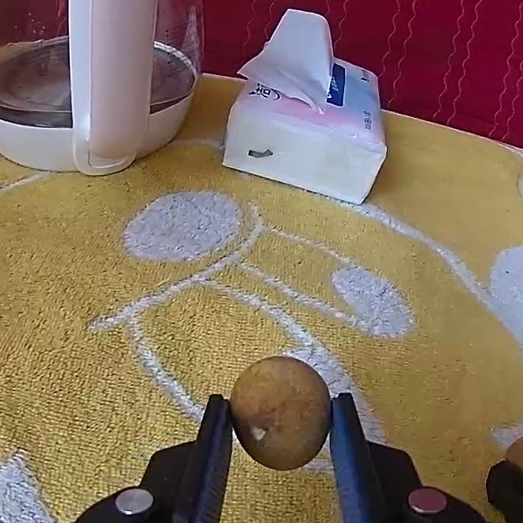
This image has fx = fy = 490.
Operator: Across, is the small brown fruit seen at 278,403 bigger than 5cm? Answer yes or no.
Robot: No
